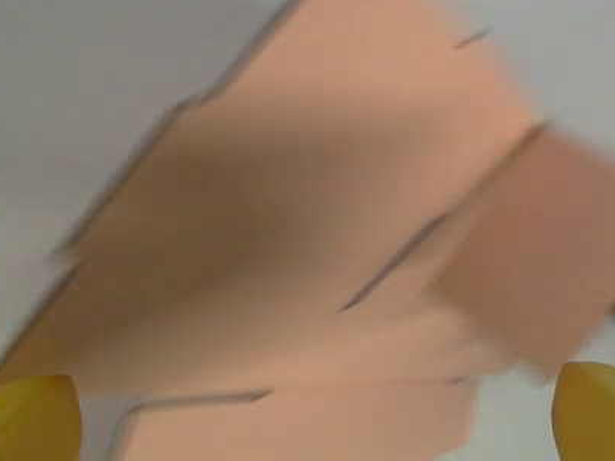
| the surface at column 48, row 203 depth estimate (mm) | 209 |
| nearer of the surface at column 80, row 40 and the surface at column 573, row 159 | surface at column 573, row 159 |
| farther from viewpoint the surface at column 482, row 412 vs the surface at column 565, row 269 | surface at column 482, row 412 |
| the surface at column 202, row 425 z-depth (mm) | 226 |
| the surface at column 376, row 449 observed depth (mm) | 282 |
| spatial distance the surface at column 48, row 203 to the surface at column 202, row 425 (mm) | 98 |
